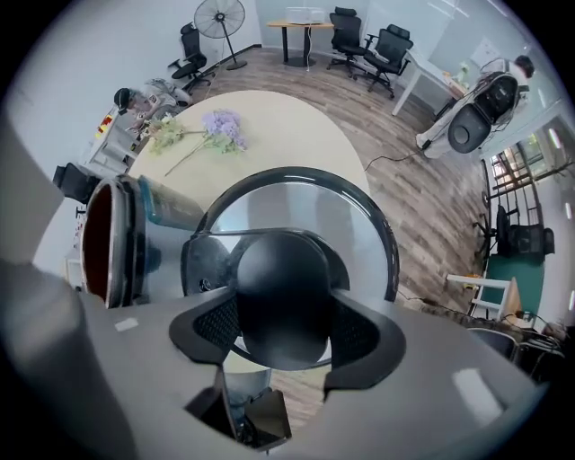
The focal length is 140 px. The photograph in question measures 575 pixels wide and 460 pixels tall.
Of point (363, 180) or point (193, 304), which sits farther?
point (363, 180)

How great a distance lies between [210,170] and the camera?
35.3 cm

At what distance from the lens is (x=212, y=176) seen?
0.348m

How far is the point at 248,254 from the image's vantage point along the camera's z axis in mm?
94

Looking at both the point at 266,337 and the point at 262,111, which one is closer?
the point at 266,337

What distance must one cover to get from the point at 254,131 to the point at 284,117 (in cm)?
10.7

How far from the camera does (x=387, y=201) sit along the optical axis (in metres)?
1.067

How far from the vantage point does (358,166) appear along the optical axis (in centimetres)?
32.5

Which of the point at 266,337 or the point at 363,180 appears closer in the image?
the point at 266,337

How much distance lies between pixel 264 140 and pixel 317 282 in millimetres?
399

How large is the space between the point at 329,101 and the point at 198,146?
69.72 inches

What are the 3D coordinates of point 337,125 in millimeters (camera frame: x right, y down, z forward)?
(545, -1071, 1220)

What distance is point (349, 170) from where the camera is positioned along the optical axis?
1.064 feet

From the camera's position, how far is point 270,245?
9.4 cm

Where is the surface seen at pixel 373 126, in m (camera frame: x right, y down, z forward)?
(1.002, -1.139, 1.205)

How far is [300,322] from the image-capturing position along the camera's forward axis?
8.8 centimetres

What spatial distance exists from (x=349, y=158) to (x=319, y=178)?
0.278 m

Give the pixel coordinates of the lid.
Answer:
(296,203)
